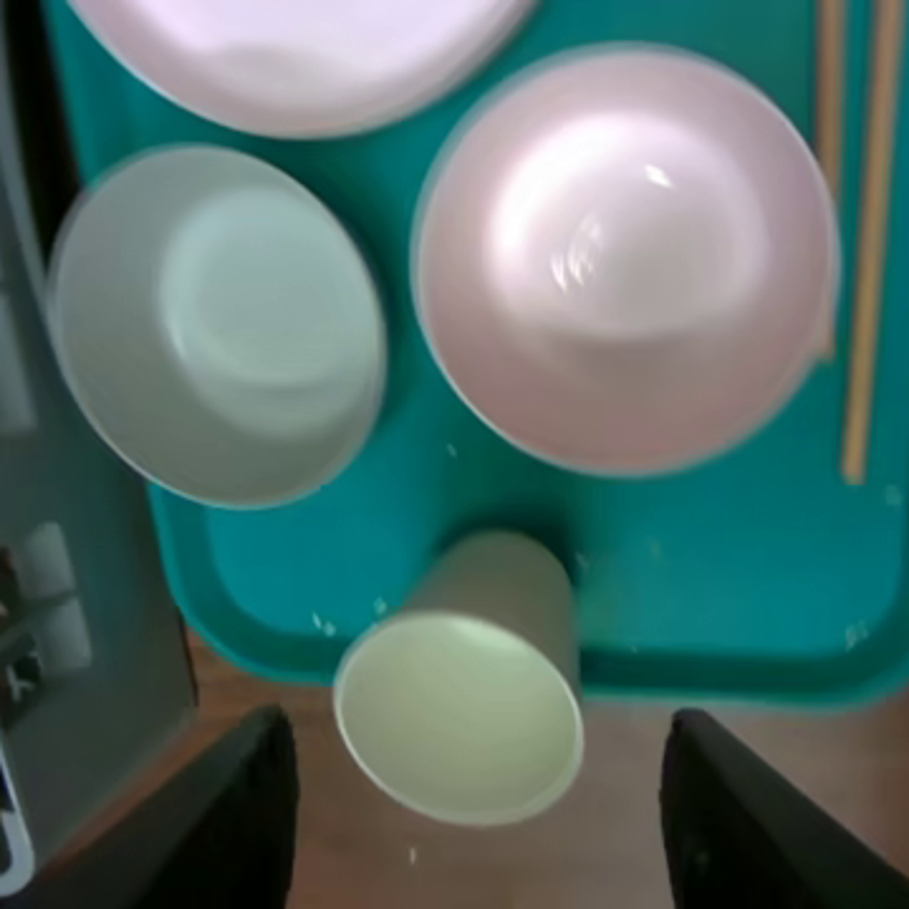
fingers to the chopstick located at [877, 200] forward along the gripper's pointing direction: 0.193 metres
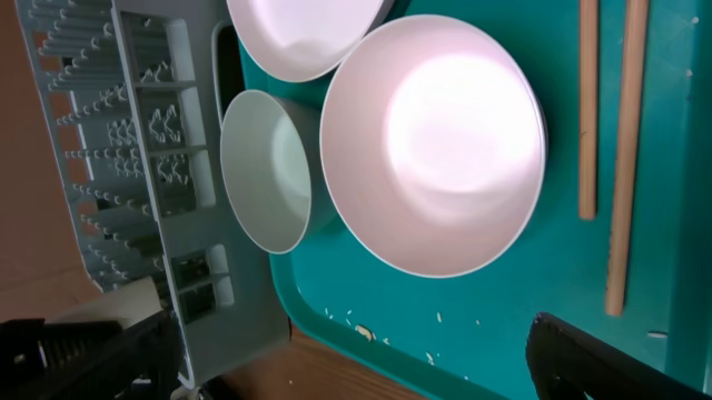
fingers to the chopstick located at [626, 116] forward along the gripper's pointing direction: 0.073 metres
